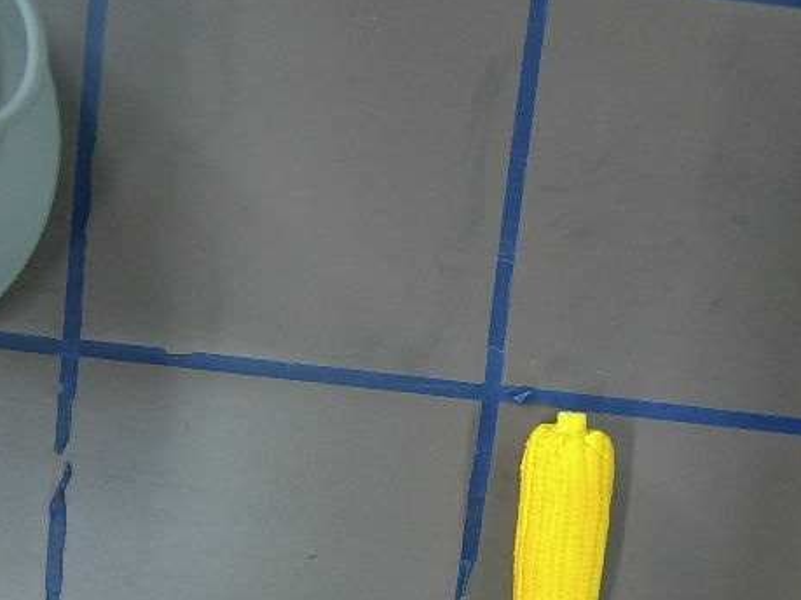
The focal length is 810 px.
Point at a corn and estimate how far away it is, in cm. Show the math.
Location: (569, 459)
Edges: (514, 569), (601, 577)
Size in pixels = √((601 - 514)² + (577 - 569)²) = 87 px
True size ≈ 4.7 cm
Distance from the camera = focal length × true size / size in pixels = 810 × 4.7 / 87 = 43.8 cm
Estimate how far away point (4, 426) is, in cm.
46.7
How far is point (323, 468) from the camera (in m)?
0.472
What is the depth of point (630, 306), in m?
0.463
